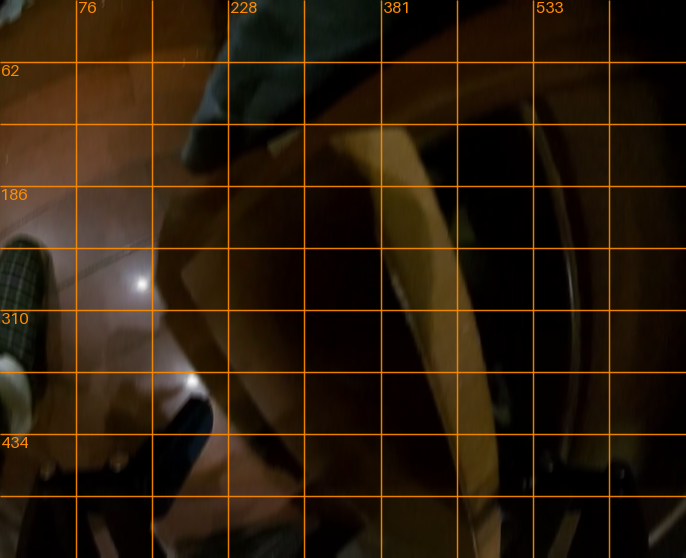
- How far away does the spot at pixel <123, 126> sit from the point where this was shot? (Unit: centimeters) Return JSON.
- {"result_cm": 27.1}
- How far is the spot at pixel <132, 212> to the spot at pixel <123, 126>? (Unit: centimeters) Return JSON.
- {"result_cm": 14.3}
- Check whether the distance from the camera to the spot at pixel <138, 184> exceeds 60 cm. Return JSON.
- {"result": false}
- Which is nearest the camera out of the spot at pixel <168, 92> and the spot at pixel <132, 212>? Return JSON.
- {"result": "spot at pixel <132, 212>"}
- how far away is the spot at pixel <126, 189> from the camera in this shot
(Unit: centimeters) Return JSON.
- {"result_cm": 25.7}
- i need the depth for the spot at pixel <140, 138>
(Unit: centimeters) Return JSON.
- {"result_cm": 28.4}
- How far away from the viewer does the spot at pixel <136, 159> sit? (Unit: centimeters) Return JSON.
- {"result_cm": 27.7}
